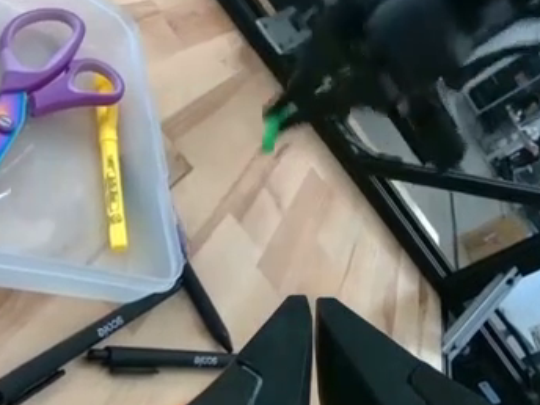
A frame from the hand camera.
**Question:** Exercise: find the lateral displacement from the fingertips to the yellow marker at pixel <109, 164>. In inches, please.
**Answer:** 4.3 to the left

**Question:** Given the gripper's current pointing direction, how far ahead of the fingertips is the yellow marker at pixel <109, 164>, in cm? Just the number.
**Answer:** 21.7

